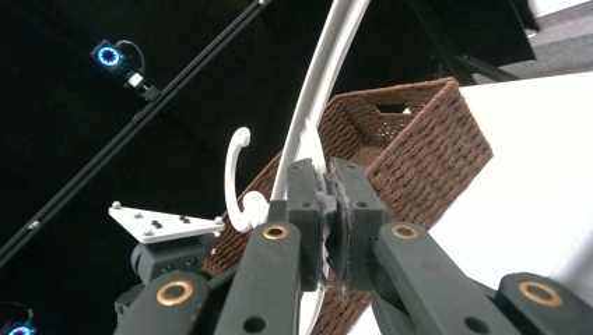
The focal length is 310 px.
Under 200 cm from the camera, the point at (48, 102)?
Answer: Yes
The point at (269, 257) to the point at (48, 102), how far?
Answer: Approx. 123.7 cm
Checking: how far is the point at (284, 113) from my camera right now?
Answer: Approx. 124.5 cm
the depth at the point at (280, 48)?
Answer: Approx. 119.2 cm
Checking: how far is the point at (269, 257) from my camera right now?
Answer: Approx. 6.3 cm
